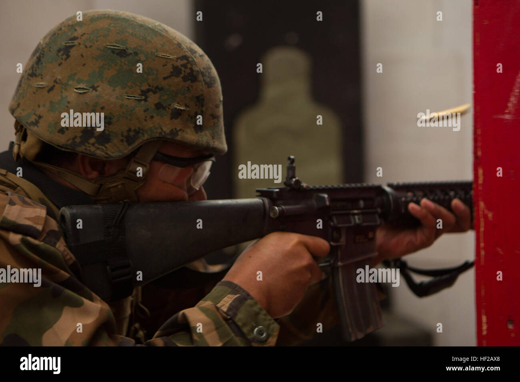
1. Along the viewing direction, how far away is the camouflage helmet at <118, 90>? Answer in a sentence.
That's 70.2cm.
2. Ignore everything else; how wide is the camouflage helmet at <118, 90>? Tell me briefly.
Around 24.5cm, I'd say.
